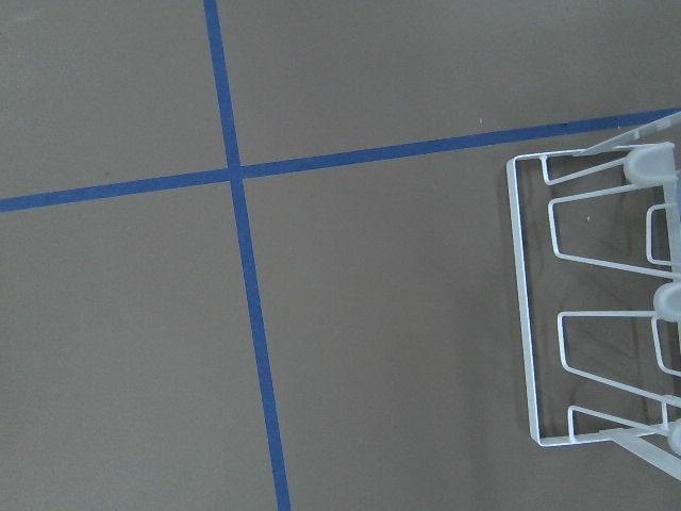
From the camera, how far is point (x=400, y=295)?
approx. 39.5 cm
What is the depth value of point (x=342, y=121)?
approx. 39.4 cm
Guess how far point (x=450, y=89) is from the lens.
approx. 39.8 cm
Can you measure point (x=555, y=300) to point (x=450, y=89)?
approx. 19.0 cm
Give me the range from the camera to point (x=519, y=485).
approx. 39.9 cm
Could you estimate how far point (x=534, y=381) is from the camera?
approx. 39.9 cm
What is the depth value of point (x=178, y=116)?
approx. 38.8 cm
